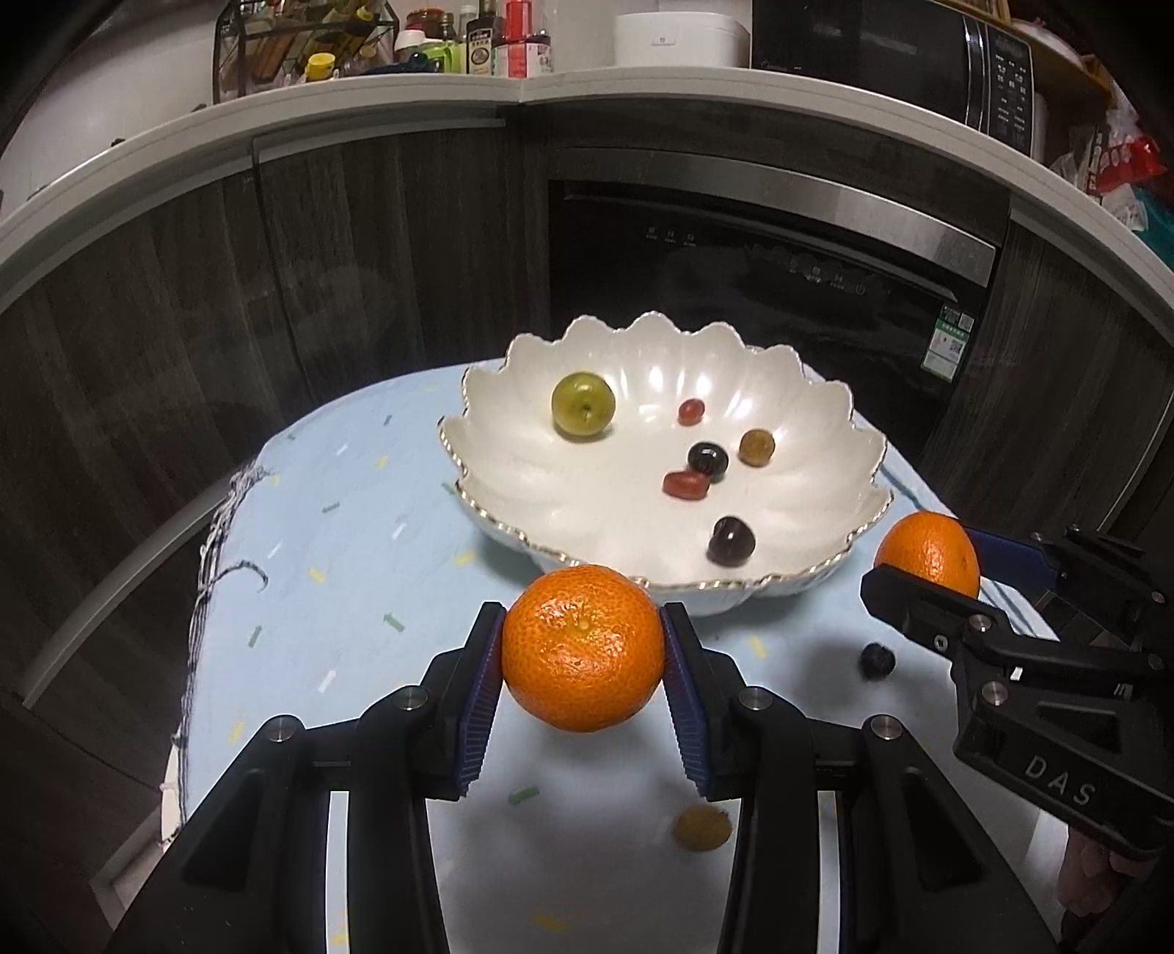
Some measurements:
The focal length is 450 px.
Question: Is the green fruit small enough across to fit a 80 millimetres opening?
Answer: Yes.

Question: which is nearer, the light blue patterned cloth or the green fruit
Answer: The light blue patterned cloth.

